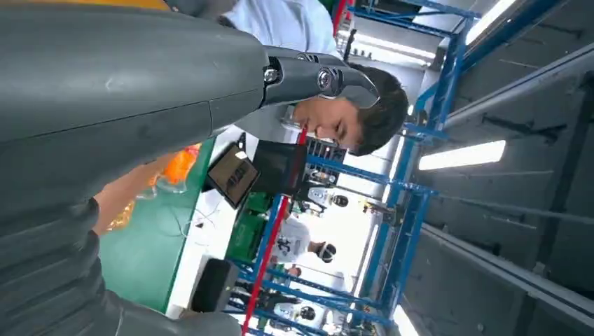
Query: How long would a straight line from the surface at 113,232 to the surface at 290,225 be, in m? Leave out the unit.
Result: 2.19
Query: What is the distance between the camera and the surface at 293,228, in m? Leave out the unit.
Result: 2.68
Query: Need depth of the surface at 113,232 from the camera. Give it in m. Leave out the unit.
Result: 0.53
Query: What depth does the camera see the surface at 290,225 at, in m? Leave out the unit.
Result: 2.68
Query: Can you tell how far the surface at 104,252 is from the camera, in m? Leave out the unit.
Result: 0.52
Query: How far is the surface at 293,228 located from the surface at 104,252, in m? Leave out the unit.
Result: 2.21
